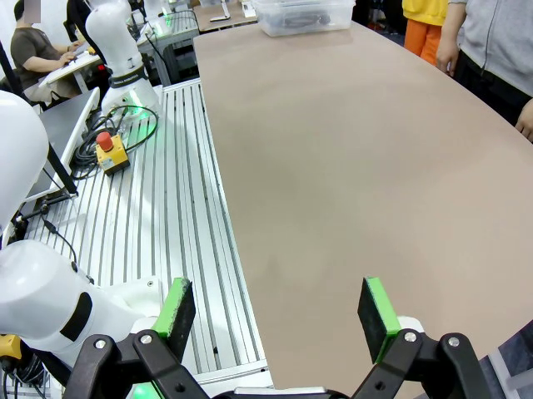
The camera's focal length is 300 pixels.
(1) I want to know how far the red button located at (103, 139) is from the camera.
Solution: 65.8 centimetres
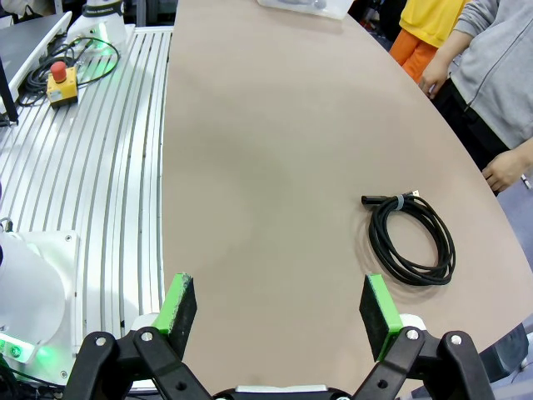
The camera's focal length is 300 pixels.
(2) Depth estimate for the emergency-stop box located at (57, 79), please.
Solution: 52.8 centimetres
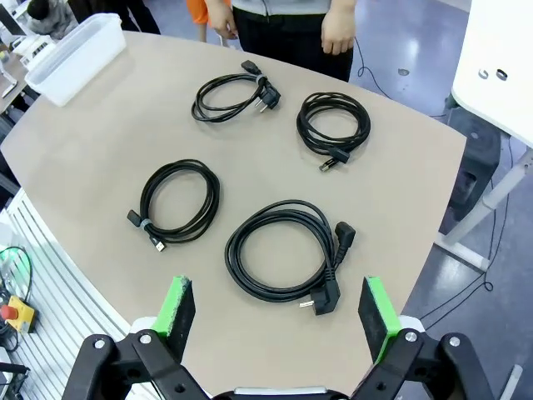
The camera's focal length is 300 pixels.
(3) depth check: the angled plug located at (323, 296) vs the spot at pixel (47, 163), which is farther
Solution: The spot at pixel (47, 163)
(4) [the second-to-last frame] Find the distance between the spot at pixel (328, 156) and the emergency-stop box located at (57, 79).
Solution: 62.0 centimetres
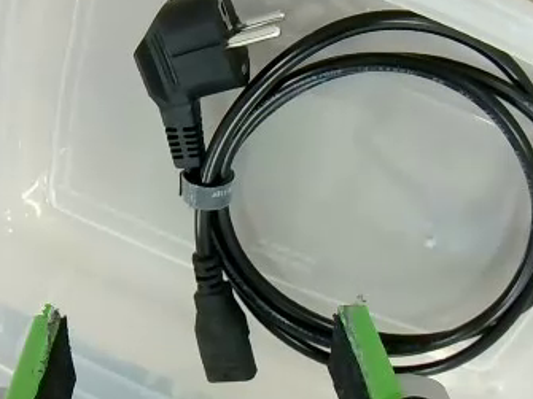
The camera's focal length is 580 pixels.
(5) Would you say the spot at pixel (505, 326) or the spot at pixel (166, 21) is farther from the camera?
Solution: The spot at pixel (505, 326)
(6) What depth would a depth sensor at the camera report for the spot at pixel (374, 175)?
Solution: 24.2 centimetres
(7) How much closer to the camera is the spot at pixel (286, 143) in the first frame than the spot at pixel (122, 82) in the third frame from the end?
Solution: 18.8 centimetres
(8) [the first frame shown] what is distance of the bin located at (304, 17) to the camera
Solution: 81.2 centimetres
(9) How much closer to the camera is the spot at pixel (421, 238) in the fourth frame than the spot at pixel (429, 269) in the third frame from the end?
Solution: 8.0 centimetres
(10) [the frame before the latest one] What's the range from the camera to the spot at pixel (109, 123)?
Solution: 63.2 centimetres
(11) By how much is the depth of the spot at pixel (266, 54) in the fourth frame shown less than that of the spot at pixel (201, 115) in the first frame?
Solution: 63.6 centimetres
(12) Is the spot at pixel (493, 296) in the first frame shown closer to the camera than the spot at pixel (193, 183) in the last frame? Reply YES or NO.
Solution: NO
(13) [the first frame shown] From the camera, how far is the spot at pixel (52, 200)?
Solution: 64.5 centimetres
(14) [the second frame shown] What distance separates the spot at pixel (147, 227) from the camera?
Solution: 46.6 centimetres
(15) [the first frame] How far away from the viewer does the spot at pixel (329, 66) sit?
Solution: 66.9 centimetres
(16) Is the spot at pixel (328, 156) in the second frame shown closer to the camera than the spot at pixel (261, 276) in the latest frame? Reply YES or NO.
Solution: NO
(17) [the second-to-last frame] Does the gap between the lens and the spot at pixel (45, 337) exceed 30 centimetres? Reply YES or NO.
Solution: YES
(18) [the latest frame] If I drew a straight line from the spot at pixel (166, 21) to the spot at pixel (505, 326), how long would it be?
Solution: 18.2 centimetres
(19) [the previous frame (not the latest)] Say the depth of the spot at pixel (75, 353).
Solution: 55.0 centimetres
